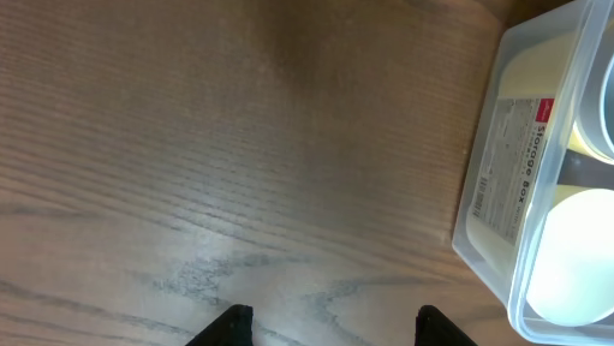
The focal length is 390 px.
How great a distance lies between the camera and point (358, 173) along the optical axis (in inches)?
10.66

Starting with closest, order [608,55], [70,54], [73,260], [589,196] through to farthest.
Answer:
[608,55], [589,196], [70,54], [73,260]

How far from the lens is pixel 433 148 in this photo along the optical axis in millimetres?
273

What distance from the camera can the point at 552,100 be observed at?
184 millimetres

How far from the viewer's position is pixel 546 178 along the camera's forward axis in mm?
180

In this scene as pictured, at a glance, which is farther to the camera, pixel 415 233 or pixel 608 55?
pixel 415 233

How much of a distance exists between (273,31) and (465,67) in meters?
0.131

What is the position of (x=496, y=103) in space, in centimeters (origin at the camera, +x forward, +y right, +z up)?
(25.0, 12.4, 4.5)

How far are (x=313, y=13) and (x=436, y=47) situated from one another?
0.085 meters

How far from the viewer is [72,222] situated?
258mm

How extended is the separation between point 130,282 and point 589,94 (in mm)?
290

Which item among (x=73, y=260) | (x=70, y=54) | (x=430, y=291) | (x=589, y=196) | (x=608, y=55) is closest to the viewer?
(x=608, y=55)

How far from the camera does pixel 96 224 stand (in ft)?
0.851

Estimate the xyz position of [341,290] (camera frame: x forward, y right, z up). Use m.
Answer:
(0.286, 0.026, -0.087)

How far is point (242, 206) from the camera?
26.7 cm

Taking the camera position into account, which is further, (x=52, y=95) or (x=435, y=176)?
(x=435, y=176)

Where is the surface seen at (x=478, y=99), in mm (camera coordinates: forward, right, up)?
(270, 121, 52)

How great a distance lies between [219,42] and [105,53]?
6.7 centimetres

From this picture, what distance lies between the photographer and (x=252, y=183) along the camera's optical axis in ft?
0.868

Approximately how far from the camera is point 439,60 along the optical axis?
0.262m

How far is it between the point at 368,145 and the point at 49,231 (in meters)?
0.216

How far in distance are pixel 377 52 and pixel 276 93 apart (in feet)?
0.233
